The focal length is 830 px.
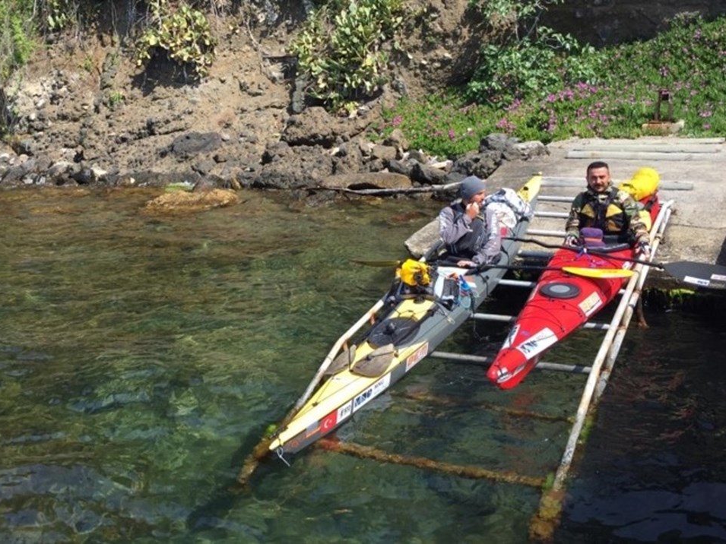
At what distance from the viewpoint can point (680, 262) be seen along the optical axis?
8611 mm

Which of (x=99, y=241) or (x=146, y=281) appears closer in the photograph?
(x=146, y=281)

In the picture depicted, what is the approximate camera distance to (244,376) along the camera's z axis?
8921mm

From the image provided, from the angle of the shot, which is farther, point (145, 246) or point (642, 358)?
point (145, 246)

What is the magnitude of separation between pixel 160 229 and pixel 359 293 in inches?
215

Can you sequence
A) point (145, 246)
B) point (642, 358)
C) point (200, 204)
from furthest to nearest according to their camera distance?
point (200, 204), point (145, 246), point (642, 358)

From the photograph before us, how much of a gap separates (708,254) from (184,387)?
20.7 feet

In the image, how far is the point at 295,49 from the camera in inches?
802

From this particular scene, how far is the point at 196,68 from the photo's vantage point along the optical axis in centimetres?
2158

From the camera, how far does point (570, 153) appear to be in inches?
574

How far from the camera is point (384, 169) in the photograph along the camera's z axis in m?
17.5

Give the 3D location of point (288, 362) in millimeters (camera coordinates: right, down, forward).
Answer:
(-836, 1011, 9265)

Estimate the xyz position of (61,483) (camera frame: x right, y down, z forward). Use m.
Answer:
(-2.55, 1.79, 6.98)

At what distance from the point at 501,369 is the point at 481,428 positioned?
0.70 m

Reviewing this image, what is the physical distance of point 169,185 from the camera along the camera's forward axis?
18.8 metres

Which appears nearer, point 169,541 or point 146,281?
point 169,541

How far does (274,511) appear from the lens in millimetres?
6578

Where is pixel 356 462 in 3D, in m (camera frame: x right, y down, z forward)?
(-0.06, 1.67, 7.23)

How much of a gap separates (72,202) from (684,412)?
13689mm

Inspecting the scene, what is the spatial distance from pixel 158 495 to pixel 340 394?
1.72 metres

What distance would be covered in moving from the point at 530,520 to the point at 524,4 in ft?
50.9

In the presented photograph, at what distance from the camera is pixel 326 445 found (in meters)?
7.24

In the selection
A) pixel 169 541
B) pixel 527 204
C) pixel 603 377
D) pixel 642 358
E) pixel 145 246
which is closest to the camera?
pixel 169 541
